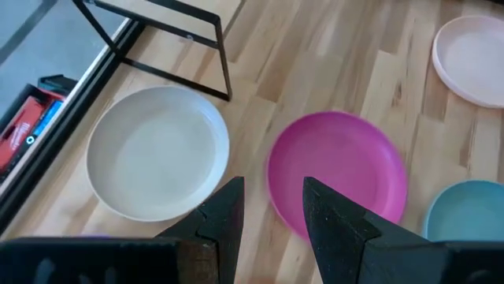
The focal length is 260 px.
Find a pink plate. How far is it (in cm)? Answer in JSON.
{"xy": [331, 148], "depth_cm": 39.1}
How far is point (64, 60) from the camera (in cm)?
143.2
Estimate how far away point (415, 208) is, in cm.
36.7
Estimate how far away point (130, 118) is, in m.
0.39
